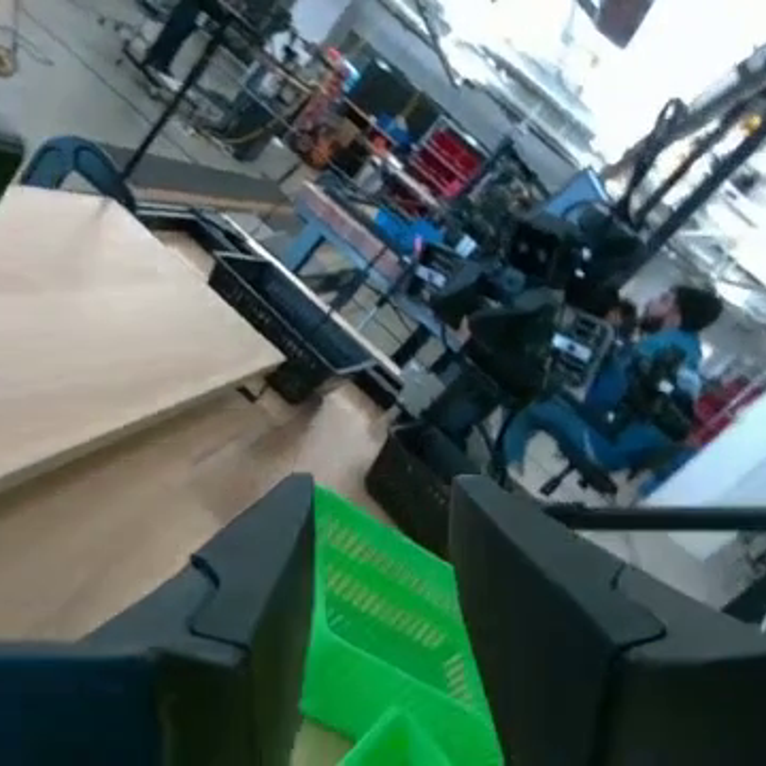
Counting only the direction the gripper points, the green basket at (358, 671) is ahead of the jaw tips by 5.6 inches.
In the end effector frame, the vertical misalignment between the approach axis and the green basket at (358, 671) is 6.4 inches down.
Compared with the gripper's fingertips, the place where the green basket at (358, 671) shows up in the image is lower.
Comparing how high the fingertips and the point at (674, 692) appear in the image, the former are higher.
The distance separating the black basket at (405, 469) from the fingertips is 17.6 inches.
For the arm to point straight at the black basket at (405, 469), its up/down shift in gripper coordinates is 7.6 inches down.
